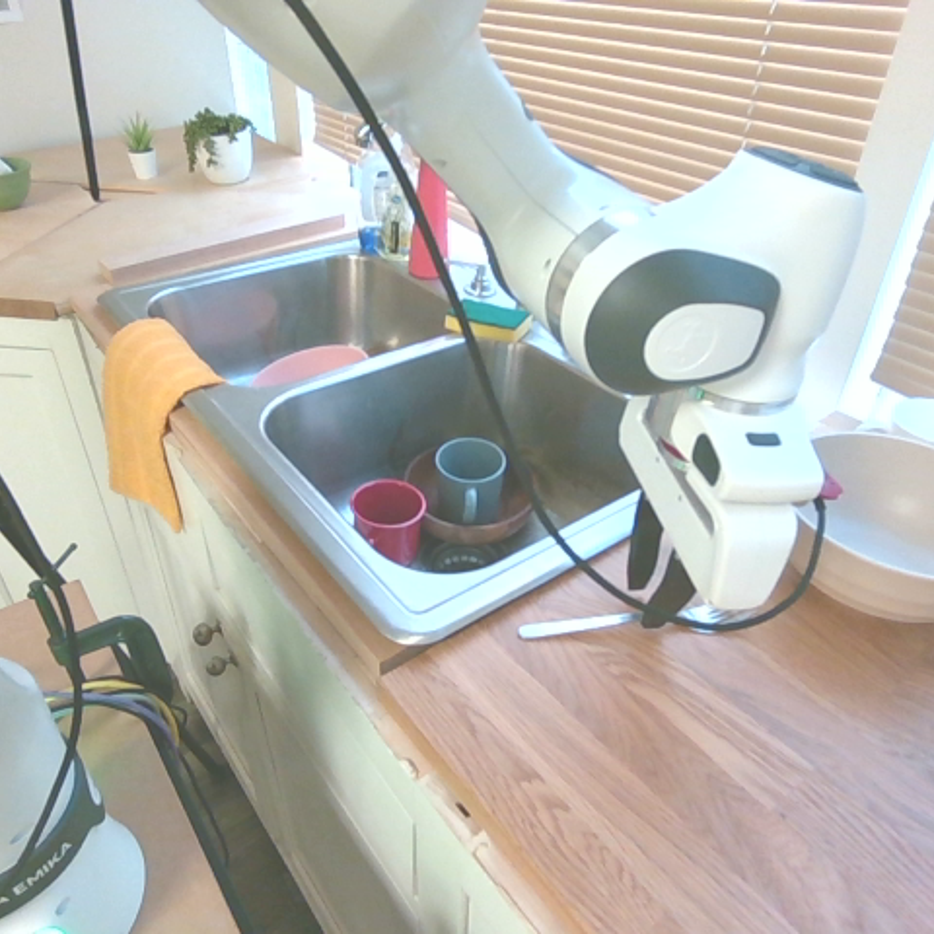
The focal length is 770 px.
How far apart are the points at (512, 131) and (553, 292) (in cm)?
9.4
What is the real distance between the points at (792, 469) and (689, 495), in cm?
8.0
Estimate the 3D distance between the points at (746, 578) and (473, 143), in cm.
30.1
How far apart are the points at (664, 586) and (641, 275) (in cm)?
26.6
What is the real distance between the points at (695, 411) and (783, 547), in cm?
9.6
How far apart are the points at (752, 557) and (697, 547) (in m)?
0.044
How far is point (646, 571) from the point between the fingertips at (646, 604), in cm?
2.8
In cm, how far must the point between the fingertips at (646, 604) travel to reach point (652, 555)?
3.9
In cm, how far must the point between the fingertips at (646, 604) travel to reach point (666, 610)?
4.7
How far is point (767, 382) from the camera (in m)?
0.451
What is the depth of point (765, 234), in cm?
39.5
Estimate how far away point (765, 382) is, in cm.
45.1
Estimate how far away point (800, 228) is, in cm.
39.6
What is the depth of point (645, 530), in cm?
60.1
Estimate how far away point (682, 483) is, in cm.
52.4
